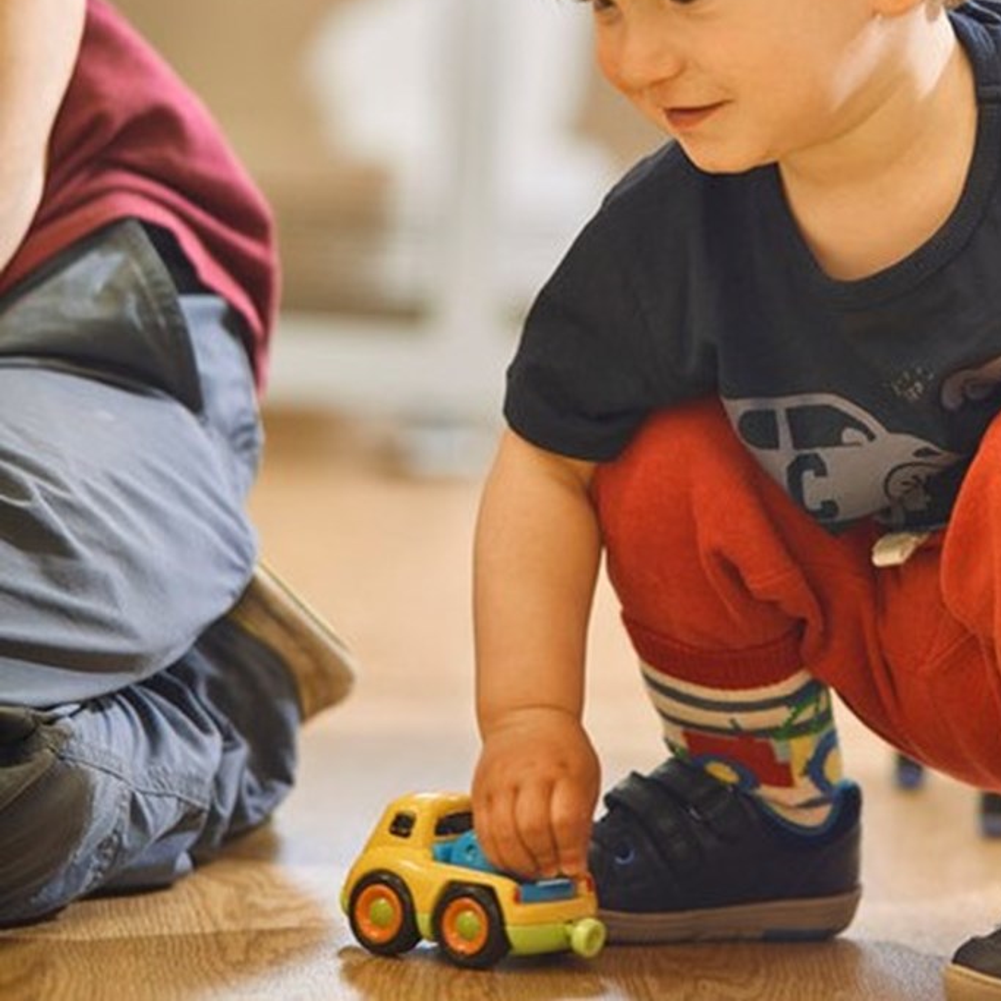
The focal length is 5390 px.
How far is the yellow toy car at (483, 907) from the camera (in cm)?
209.5
